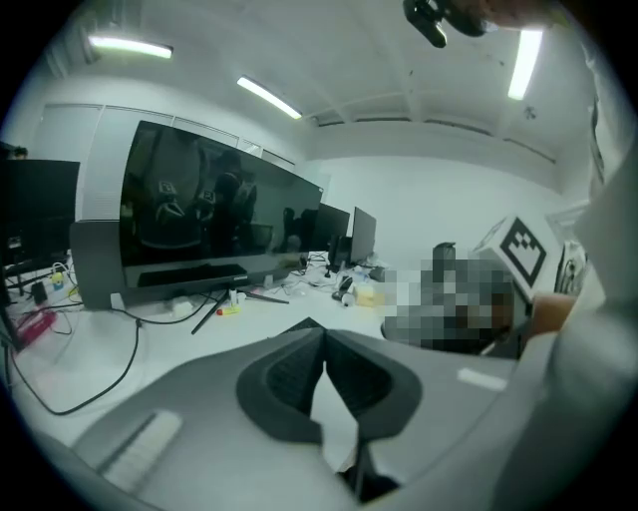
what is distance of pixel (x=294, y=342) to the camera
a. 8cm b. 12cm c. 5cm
a
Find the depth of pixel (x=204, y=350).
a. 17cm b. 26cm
b
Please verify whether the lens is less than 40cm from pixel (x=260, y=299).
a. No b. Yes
a
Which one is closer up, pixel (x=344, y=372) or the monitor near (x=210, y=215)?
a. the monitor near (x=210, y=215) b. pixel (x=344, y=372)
b
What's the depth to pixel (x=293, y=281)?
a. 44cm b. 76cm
b
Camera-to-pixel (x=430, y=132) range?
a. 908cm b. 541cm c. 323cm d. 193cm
d
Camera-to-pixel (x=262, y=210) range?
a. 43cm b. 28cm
a
